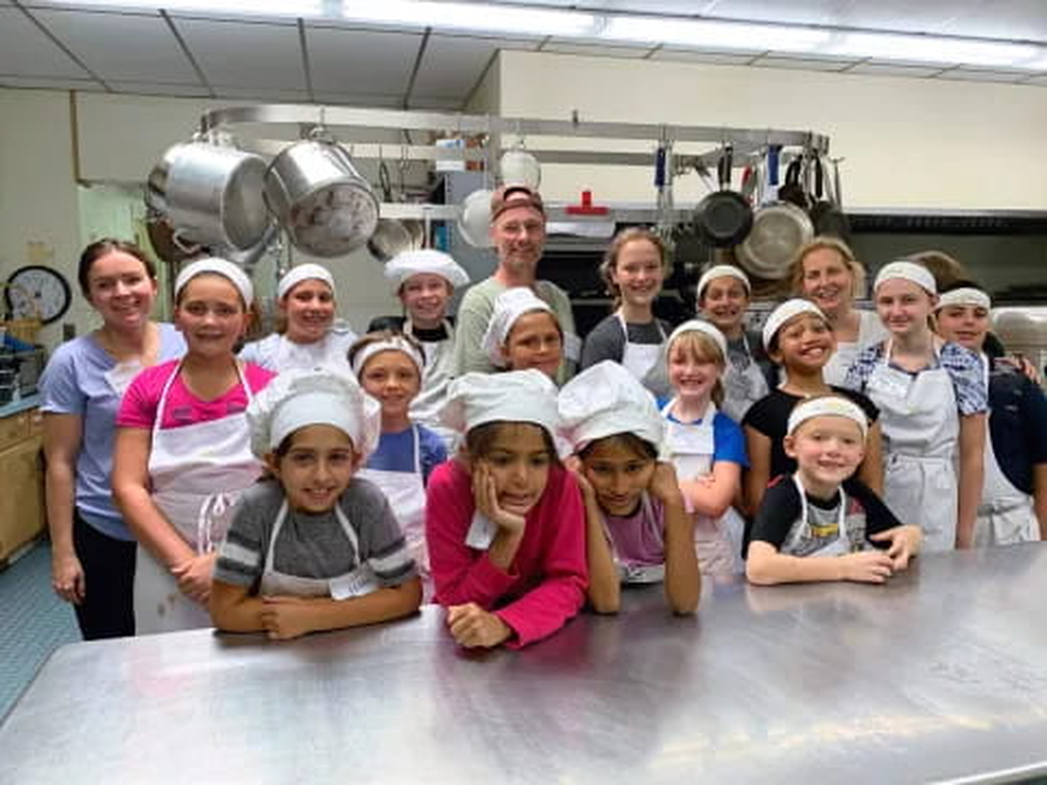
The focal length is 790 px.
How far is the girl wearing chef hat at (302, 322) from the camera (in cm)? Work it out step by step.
Opposite edges: (244, 345), (351, 344)
Physical span ≈ 22.9 cm
Apparent span = √((351 - 244)² + (345 - 344)²) = 107 px
Distance = focal length × physical span / apparent span = 790 × 22.9 / 107 = 169.1 cm
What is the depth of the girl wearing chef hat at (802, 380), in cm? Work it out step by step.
Opposite edges: (802, 299), (748, 515)
Physical span ≈ 41.1 cm
Apparent span = √((802 - 748)² + (515 - 299)²) = 223 px
Distance = focal length × physical span / apparent span = 790 × 41.1 / 223 = 145.6 cm
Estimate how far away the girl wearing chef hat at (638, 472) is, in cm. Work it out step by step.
Opposite edges: (628, 370), (674, 612)
Physical span ≈ 33.1 cm
Apparent span = √((674 - 628)² + (612 - 370)²) = 246 px
Distance = focal length × physical span / apparent span = 790 × 33.1 / 246 = 106.3 cm
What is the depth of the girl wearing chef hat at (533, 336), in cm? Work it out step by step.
Opposite edges: (523, 287), (523, 369)
Physical span ≈ 15.3 cm
Apparent span = 369 - 287 = 82 px
Distance = focal length × physical span / apparent span = 790 × 15.3 / 82 = 147.4 cm
